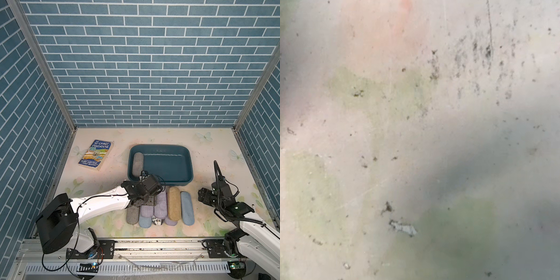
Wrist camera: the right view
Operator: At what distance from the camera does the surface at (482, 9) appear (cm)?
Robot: About 15 cm.
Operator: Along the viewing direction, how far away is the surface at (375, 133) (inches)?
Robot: About 6 in.
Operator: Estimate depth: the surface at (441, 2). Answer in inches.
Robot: About 6 in.
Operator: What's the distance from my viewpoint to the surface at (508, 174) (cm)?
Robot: About 13 cm.
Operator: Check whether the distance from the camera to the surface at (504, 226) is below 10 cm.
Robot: Nope.
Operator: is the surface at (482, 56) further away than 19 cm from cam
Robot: Nope.
